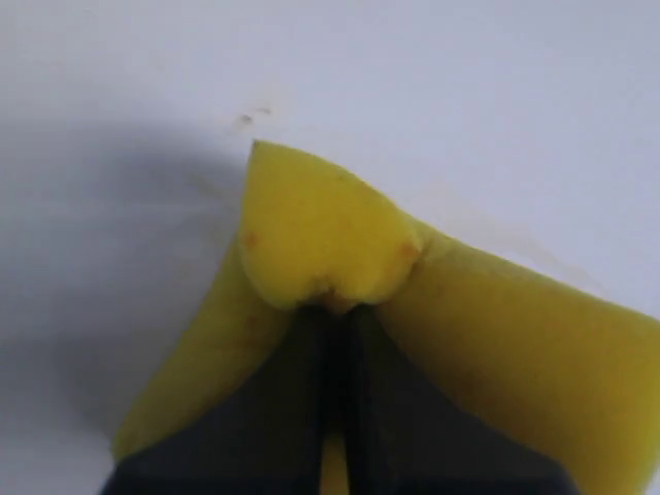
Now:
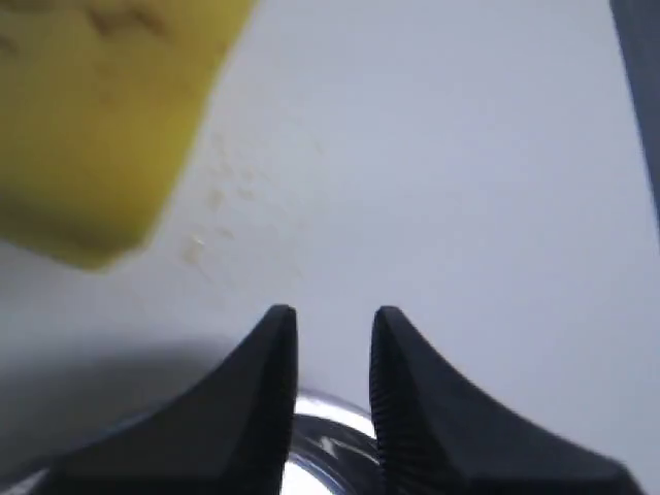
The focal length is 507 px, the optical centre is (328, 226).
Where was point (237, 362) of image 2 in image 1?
on the gripper
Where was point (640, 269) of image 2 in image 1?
out of view
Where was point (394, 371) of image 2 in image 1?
on the gripper
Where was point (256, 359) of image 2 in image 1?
on the gripper
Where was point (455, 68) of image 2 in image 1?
out of view
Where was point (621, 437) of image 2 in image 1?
out of view
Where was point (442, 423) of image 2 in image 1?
on the gripper
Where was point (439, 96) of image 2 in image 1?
out of view
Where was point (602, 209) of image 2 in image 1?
out of view
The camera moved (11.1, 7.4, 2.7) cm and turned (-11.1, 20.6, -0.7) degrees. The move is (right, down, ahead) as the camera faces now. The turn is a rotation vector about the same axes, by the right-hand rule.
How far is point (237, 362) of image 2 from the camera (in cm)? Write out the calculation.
In image 1: it moves with the camera, so can't triangulate
Depth ≈ 8.8 cm
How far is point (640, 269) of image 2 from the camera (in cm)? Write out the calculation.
In image 1: out of view, so can't triangulate
Depth ≈ 42.2 cm
